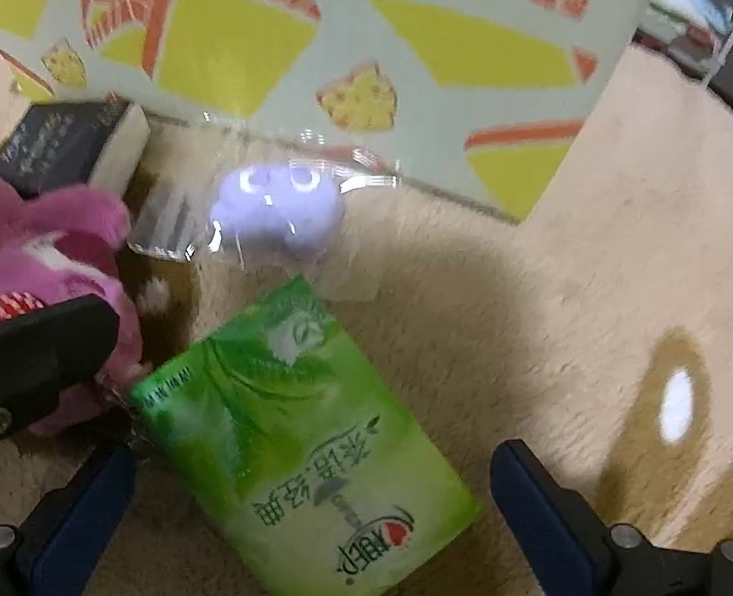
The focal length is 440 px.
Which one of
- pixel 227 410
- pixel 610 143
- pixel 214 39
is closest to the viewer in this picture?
pixel 227 410

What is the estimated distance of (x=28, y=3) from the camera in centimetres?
10.0

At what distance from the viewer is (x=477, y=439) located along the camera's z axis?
121mm

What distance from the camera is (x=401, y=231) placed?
0.469 ft

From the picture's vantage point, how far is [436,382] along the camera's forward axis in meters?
0.127

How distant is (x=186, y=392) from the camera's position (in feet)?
0.298

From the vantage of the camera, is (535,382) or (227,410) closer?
(227,410)

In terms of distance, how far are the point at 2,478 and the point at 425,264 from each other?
16.3 cm

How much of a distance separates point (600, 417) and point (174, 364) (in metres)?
0.127

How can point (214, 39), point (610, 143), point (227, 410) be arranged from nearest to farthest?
point (227, 410), point (214, 39), point (610, 143)

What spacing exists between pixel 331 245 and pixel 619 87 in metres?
0.189

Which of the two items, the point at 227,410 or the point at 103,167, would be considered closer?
the point at 227,410

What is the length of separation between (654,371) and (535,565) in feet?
0.298

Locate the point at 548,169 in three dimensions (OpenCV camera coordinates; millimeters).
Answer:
(55, -38, 120)

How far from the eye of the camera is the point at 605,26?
7.4cm

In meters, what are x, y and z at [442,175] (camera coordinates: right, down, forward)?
(0.025, -0.040, 0.139)

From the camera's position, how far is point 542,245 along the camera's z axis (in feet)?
0.480

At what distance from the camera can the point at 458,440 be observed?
0.121 meters

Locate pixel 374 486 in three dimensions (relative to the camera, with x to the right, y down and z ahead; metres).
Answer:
(0.002, 0.040, 0.089)

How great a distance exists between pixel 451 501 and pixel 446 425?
3.2cm

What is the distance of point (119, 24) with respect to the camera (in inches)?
4.31

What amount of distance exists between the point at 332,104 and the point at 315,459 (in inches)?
3.94

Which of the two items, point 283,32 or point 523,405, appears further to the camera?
point 523,405
